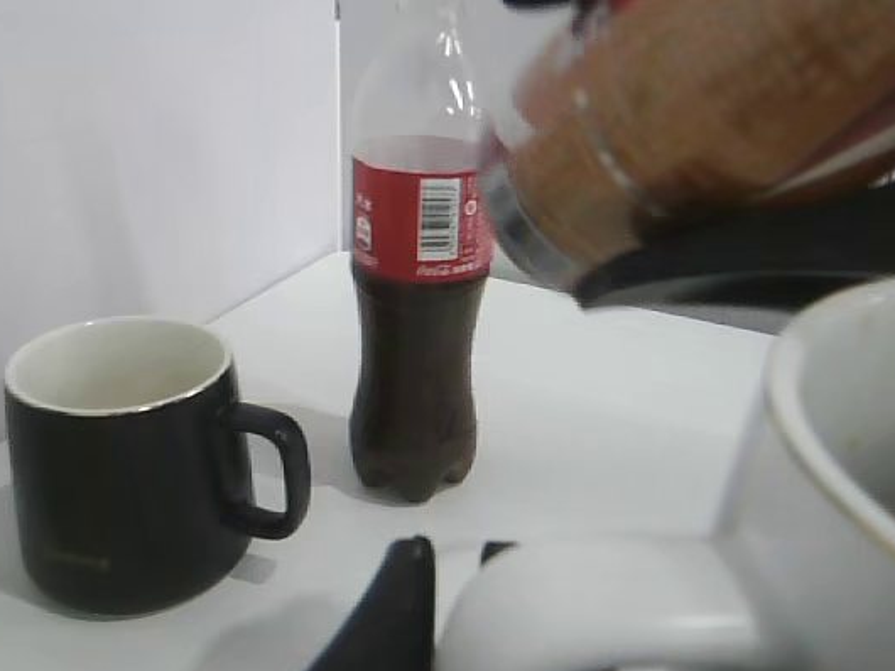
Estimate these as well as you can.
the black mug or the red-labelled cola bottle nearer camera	The black mug.
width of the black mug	10.7 cm.
